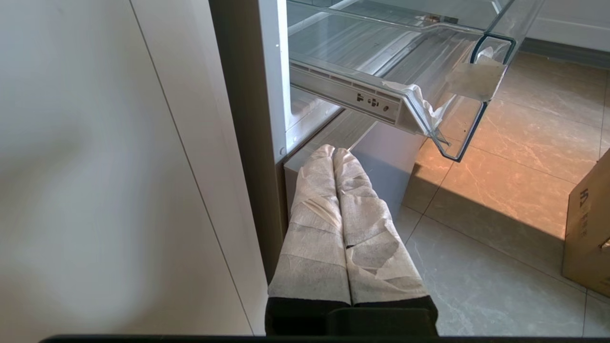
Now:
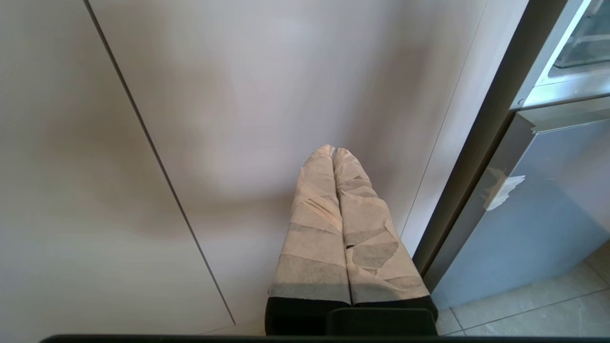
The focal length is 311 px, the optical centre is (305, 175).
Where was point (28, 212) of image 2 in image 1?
out of view
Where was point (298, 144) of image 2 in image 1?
[112, 283]
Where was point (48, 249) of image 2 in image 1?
out of view
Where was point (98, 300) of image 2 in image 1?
out of view
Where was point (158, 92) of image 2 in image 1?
out of view
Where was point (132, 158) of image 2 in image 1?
out of view
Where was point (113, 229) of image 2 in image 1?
out of view
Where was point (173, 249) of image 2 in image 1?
out of view
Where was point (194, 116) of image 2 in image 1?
out of view
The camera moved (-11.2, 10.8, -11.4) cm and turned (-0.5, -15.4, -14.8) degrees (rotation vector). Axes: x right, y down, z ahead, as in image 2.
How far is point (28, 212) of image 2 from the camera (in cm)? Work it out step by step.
Same point in image 1: out of view, so can't triangulate
Depth by eye ≈ 40.7 cm
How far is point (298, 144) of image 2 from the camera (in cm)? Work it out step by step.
Same point in image 1: (112, 283)
Lens distortion: small
With the camera's turn undone = (112, 283) rotated by (0.5, 15.4, 14.8) degrees = (196, 231)
Disparity in x = 196 - 298 = -102 px
Pixels from centre = 196 - 305 = -109 px
Depth = (focal length * move right - pixels from centre * move ahead) / disparity = (311 * (-11.2) - (-109) * (-11.4)) / (-102) = (-3483.2 - 1242.6) / (-102) = -4725.8 / (-102) = 46.3 cm
